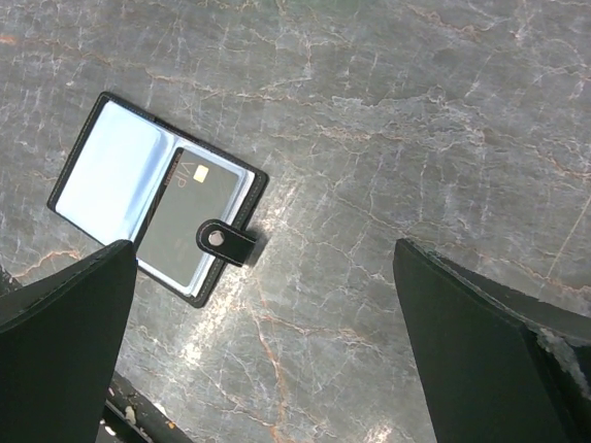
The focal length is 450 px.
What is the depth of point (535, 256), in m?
0.248
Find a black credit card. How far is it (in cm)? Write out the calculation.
Location: (198, 185)
Endpoints: (157, 270), (210, 160)
Apparent size = √((210 - 157)² + (270 - 160)²) = 122 px
Real size ≈ 8.5 cm
Depth = focal length · real size / apparent size = 450 · 8.5 / 122 = 31.4 cm
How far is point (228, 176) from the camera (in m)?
0.305
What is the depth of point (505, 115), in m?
0.262
